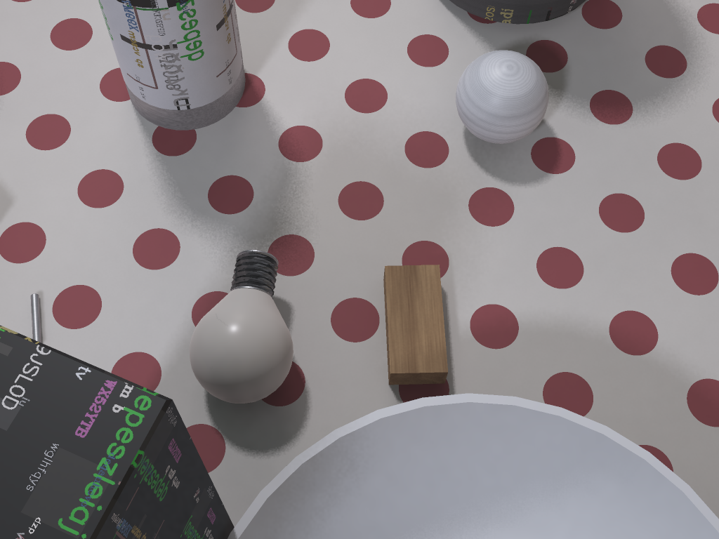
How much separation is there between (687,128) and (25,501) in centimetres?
34.3

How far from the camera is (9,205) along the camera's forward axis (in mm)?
396

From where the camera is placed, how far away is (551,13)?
0.44 m

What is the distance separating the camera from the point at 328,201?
400 mm

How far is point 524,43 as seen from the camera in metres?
0.44

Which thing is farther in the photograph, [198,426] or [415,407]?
[198,426]

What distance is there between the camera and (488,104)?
386 mm

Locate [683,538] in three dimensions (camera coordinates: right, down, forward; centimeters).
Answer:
(10.3, 8.5, 29.5)

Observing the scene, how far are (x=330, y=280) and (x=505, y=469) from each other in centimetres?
11.0

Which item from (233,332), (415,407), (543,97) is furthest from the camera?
(543,97)

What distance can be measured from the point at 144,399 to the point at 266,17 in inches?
11.93

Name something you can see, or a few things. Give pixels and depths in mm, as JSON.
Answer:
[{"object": "ball", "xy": [502, 96], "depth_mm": 383}]

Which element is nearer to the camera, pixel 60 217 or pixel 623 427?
pixel 623 427

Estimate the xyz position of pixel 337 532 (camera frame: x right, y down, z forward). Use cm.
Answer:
(-0.7, 8.9, 31.4)

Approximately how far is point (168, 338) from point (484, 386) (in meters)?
0.13

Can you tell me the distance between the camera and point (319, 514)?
30.7 centimetres

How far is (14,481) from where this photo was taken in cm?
17.4

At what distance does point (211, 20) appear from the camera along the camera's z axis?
36.6cm
